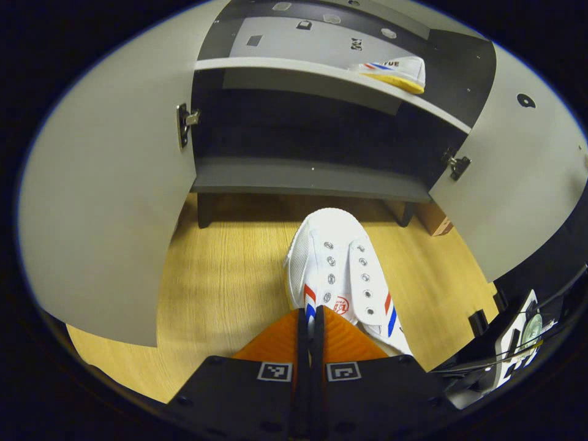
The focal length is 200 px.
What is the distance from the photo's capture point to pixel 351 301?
135 mm

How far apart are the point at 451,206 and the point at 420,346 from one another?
11.84 inches

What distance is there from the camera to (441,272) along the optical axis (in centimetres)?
32.3

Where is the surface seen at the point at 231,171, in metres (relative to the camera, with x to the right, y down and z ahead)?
(-0.101, -0.088, 0.295)

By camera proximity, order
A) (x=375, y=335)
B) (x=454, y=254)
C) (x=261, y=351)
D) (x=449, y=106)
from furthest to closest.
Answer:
(x=454, y=254) > (x=449, y=106) > (x=375, y=335) > (x=261, y=351)

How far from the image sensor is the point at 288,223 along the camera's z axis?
1.292 ft

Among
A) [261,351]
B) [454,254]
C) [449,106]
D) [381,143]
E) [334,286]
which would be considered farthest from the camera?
[381,143]

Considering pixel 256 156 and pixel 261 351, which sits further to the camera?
pixel 256 156

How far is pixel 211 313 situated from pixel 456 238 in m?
0.614

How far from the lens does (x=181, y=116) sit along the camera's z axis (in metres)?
0.150

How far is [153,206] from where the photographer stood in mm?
140

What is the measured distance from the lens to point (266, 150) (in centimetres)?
35.7

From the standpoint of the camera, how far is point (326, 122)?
46.3 centimetres

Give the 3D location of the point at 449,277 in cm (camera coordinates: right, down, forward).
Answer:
(33.6, 14.4, 31.1)

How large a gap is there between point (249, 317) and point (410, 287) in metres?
0.287

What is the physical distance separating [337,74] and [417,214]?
45.2 centimetres

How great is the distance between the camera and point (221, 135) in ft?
1.263

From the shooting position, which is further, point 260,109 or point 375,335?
point 260,109

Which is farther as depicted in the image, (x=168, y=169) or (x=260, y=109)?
(x=260, y=109)

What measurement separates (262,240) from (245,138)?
0.823ft

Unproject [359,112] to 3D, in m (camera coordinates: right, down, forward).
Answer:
(0.170, -0.336, 0.436)

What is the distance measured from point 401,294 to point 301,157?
34.3cm

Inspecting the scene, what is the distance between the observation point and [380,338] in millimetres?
111
